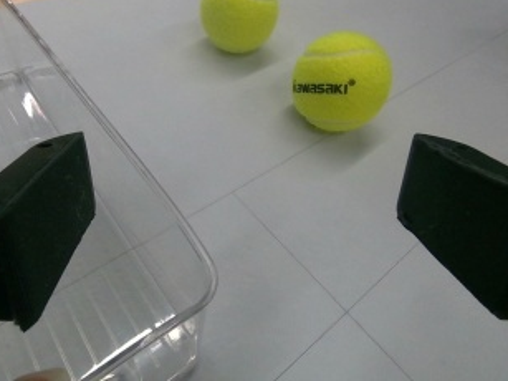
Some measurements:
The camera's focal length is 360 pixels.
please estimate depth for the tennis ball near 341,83 roughly 22.0 centimeters
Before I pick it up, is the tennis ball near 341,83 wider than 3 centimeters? yep
